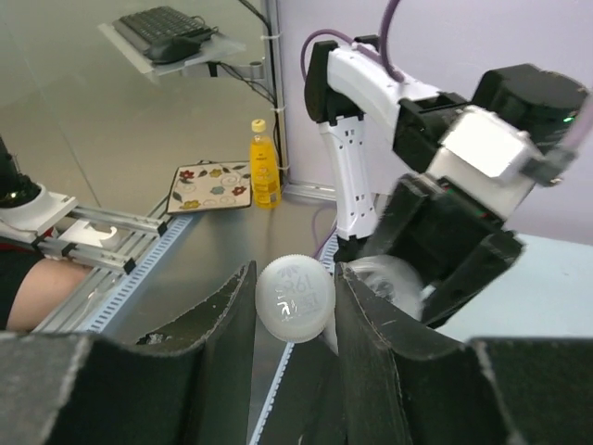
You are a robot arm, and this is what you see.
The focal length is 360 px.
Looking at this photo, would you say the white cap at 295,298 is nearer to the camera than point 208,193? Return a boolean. True
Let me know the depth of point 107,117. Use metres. Around 1.785 metres
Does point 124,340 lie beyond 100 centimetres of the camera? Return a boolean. False
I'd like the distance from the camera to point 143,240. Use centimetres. Around 83.9 centimetres
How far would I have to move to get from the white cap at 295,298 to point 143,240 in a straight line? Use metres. Around 0.792 metres
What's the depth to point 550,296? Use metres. Around 0.685 metres
